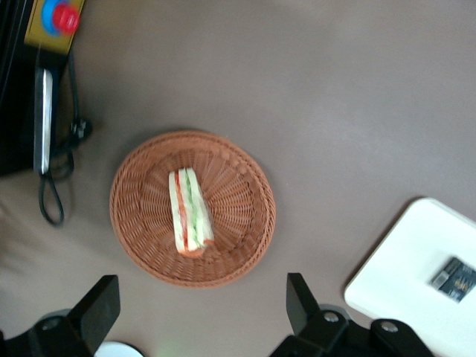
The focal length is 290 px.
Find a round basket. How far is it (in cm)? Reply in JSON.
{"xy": [245, 238], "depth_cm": 55.2}
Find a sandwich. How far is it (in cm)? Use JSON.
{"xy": [190, 212], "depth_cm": 46.7}
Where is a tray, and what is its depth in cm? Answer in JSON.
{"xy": [393, 279], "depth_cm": 57.7}
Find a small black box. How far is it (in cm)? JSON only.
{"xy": [453, 276], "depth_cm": 54.8}
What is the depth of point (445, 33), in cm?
46.2
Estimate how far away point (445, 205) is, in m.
0.534
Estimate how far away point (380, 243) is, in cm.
56.0
